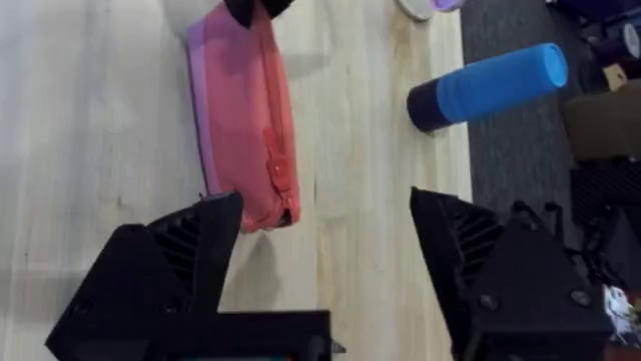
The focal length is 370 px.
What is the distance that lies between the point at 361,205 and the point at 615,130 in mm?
3003

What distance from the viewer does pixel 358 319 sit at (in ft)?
1.518

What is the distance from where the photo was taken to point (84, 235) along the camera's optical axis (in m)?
0.315

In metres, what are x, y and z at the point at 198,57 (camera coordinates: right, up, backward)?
(-0.124, 0.115, -0.359)

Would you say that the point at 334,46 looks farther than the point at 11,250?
Yes

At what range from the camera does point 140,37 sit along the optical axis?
360mm

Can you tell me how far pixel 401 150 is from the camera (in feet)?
1.775

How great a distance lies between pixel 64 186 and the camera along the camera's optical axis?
1.022 feet

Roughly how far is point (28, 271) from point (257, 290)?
0.200 m

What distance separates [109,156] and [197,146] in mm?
80

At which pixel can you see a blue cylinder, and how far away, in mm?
[491, 84], 454 mm

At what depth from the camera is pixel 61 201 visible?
309mm

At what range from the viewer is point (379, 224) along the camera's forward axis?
50.0 cm

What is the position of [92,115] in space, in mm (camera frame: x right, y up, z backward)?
(-209, 54, -329)

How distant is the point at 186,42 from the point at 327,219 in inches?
9.97

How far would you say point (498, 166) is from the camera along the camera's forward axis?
2.241 metres

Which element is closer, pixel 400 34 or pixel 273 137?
pixel 273 137

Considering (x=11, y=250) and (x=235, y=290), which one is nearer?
(x=11, y=250)
